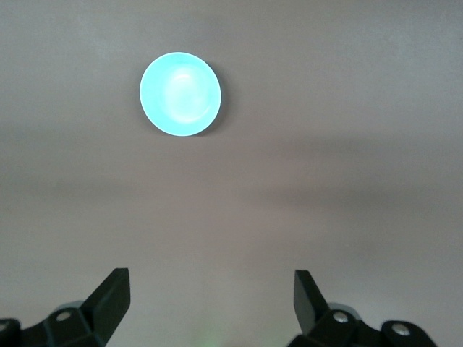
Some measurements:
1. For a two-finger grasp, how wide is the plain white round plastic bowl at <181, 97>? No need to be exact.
roughly 12 centimeters
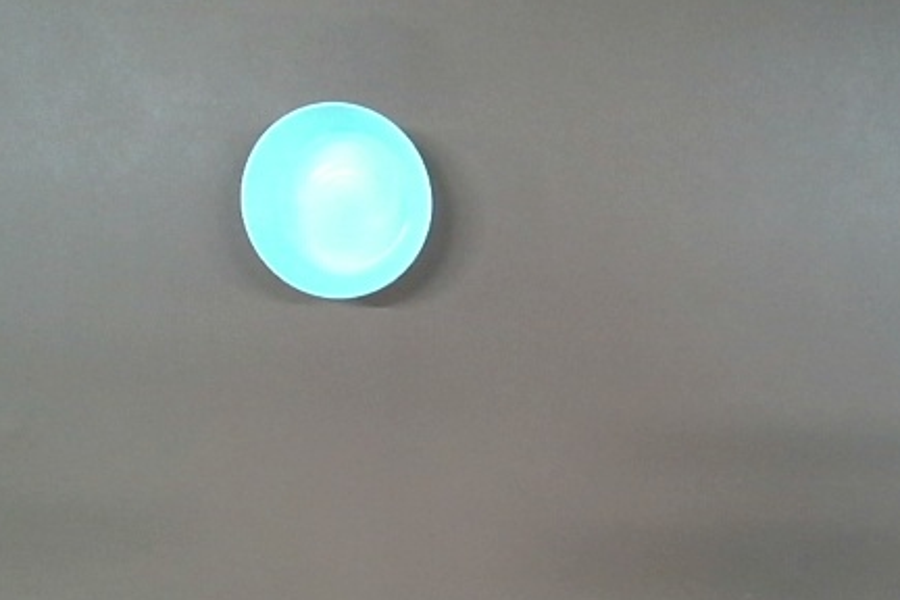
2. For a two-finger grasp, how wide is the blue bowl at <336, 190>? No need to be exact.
roughly 12 centimeters
